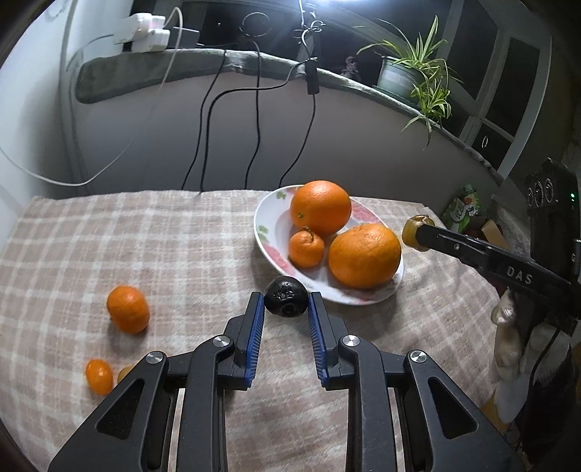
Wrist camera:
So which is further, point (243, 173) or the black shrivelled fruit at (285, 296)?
Point (243, 173) is further.
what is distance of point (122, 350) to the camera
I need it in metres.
Around 0.128 m.
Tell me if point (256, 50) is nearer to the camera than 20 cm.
nope
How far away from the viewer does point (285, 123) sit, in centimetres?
38.7 cm from the camera.
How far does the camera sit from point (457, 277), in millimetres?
Around 297 mm.
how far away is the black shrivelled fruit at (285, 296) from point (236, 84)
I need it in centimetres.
They're about 35.6 cm apart.
